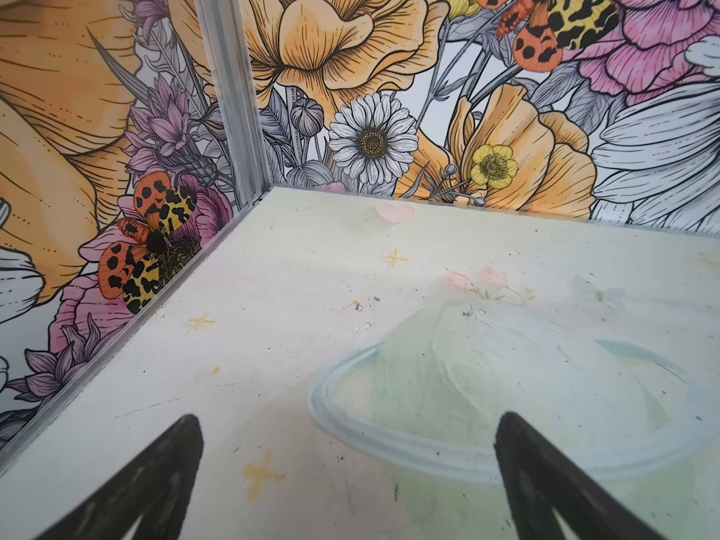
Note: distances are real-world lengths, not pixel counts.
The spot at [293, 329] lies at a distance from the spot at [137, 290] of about 7.6 inches.
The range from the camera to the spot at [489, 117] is 15.0 inches.
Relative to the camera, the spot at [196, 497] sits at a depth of 6.8 inches.
